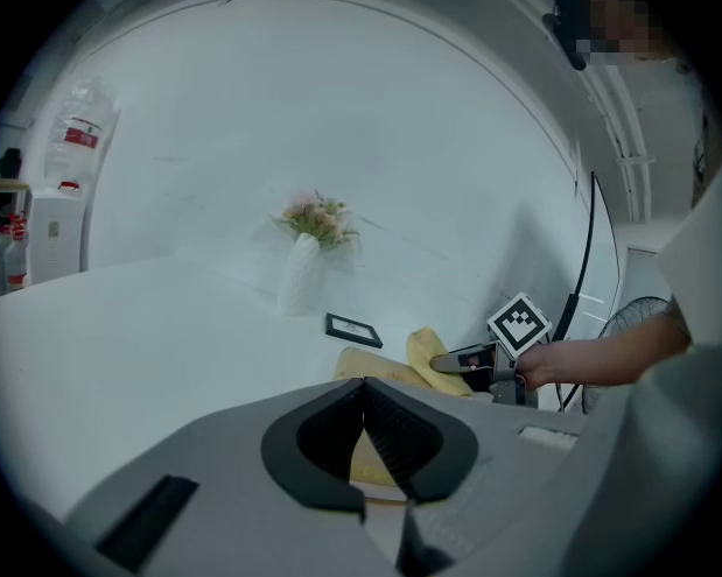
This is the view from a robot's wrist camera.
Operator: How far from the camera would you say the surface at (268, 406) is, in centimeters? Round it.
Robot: 6 cm
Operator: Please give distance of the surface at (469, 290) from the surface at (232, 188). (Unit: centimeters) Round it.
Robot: 91 cm
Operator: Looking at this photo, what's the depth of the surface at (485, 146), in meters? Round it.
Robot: 0.51 m
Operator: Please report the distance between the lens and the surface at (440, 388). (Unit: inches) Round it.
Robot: 10 in
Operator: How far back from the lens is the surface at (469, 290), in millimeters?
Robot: 637 mm
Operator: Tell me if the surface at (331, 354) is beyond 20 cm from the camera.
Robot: yep
